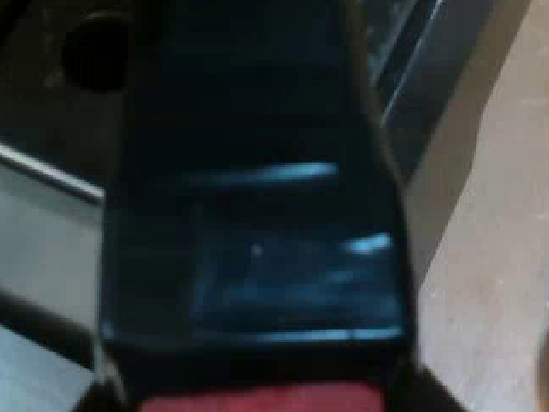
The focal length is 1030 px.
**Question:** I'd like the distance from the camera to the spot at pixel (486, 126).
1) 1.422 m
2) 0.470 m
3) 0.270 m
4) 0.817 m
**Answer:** 3

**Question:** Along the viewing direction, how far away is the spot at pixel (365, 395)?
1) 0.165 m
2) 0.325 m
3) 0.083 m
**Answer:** 3

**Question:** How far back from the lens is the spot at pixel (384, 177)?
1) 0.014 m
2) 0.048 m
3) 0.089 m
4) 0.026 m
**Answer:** 3

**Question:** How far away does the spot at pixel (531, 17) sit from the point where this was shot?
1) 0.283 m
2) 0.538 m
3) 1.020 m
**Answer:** 1

